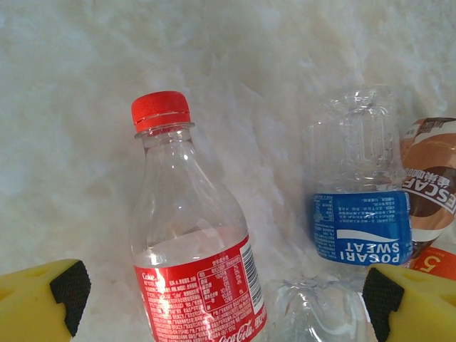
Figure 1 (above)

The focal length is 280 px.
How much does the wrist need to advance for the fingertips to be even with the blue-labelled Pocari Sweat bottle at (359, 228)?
7.5 cm
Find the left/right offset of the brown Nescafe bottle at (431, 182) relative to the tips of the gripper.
Right 16.0 cm
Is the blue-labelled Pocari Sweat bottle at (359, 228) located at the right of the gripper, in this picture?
Yes
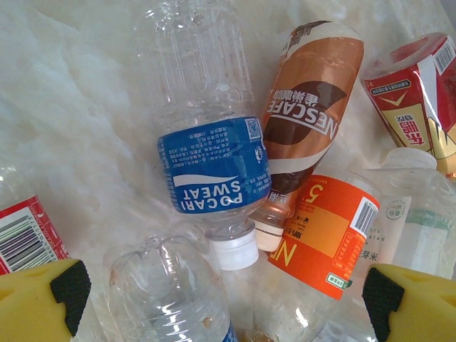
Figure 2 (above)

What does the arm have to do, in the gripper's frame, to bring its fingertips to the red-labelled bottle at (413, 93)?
Right 17.0 cm; up 2.7 cm; forward 18.9 cm
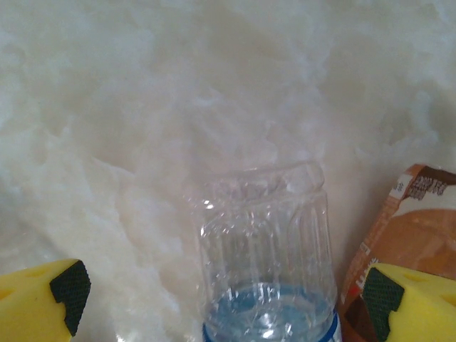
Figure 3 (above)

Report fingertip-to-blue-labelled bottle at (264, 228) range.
7.5 cm
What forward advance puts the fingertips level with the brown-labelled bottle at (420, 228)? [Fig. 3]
3.5 cm
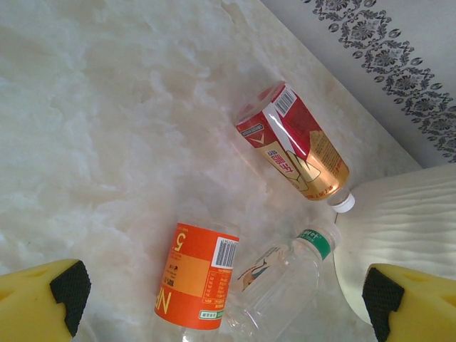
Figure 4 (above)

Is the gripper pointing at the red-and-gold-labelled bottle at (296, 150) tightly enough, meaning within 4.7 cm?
No
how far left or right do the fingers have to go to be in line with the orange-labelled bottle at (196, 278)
Left 2.3 cm
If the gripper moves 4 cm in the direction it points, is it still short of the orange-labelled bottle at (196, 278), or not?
Yes
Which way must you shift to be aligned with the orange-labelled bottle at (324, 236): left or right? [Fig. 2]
Right
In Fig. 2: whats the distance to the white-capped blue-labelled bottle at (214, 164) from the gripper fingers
6.7 cm
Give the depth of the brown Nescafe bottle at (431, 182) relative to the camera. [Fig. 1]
21.5 cm
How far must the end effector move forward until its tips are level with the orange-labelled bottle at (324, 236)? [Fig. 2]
8.5 cm
